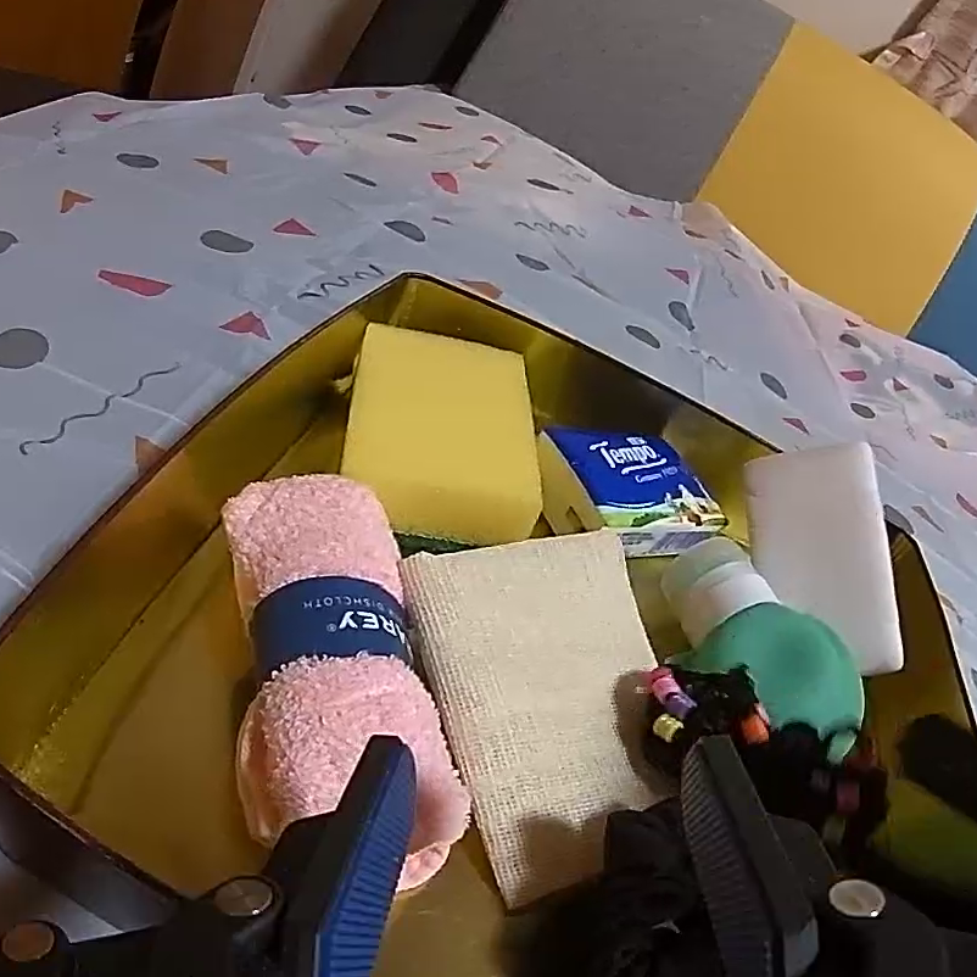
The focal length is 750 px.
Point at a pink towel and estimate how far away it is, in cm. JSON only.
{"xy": [317, 713], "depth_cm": 16.0}
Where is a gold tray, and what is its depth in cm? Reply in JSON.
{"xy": [100, 707], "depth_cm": 16.6}
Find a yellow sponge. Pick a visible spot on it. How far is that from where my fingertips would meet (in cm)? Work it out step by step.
Where the fingertips would meet: at (546, 751), depth: about 13.1 cm
Yellow sponge: at (439, 416), depth: about 26.9 cm
Ahead = object depth - fingertip depth = 26.9 - 13.1 = 13.8 cm
Right of the fingertips: about -3.9 cm
Down from the fingertips: about -8.6 cm
Total distance = sqrt(ahead^2 + right^2 + down^2) = sqrt(13.8^2 + (-3.9)^2 + (-8.6)^2) = 16.7 cm
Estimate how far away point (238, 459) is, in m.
0.22
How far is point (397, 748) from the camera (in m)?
0.11
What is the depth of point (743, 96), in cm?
88.1
